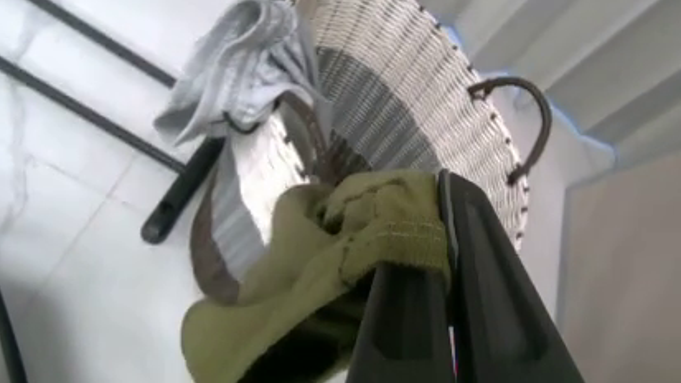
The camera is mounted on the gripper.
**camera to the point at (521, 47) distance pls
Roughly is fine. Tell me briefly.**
133 centimetres from the camera.

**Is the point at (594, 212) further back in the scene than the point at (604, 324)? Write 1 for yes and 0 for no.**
1

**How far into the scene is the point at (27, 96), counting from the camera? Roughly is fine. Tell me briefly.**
Roughly 92 centimetres.

